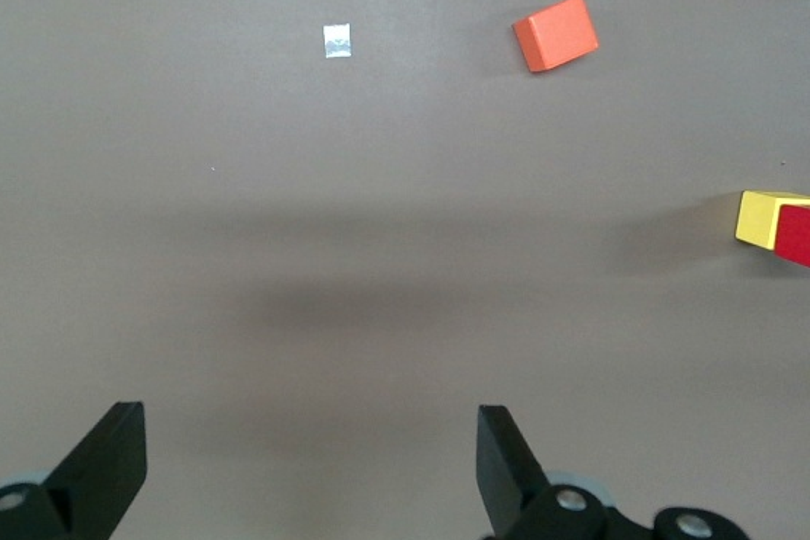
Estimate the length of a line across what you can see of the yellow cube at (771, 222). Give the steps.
Real span ≈ 5.2 cm
Edge pixels: (767, 248), (776, 193)
Apparent span = √((776 - 767)² + (248 - 193)²) = 56 px
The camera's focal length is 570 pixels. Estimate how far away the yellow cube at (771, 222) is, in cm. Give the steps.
Depth = focal length · real span / apparent span = 570 · 5.2 / 56 = 52.9 cm
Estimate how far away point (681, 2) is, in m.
0.518
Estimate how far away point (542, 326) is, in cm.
58.1
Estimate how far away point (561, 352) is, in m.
0.587
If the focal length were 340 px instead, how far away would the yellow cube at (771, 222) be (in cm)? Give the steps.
Depth = focal length · real span / apparent span = 340 · 5.2 / 56 = 31.6 cm
